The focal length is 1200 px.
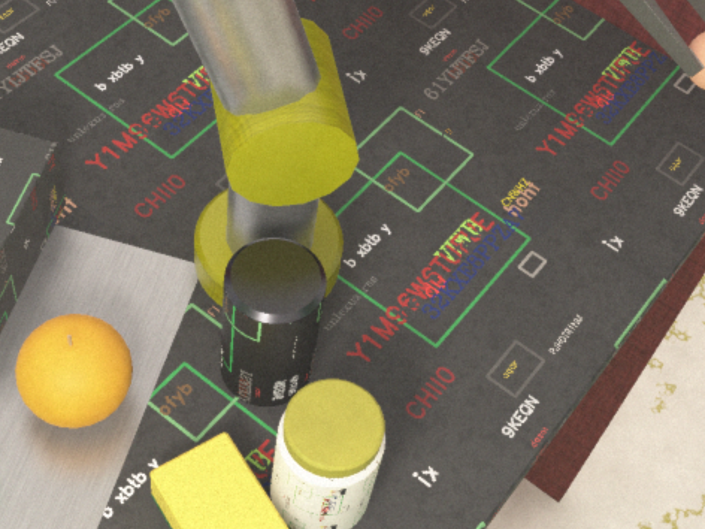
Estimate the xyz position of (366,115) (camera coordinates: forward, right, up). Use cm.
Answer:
(101.5, 1.2, 12.6)

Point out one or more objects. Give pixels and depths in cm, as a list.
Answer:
- jar (327, 458): 71.8 cm
- sponge (221, 514): 76.5 cm
- can (271, 320): 75.4 cm

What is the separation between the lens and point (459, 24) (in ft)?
3.572

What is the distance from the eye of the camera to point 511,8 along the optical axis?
110.8 centimetres

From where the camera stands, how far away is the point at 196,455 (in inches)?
30.93

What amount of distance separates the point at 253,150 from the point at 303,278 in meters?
0.093

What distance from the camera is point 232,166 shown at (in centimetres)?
74.0

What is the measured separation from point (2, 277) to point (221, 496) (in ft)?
0.719

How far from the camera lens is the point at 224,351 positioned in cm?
82.2

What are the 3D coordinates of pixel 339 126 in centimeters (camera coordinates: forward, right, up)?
(73.1, -0.8, 8.5)

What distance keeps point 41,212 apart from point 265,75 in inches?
10.29

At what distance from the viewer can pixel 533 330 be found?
913 mm

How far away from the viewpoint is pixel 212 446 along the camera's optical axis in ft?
2.593

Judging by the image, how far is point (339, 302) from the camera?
35.75 inches
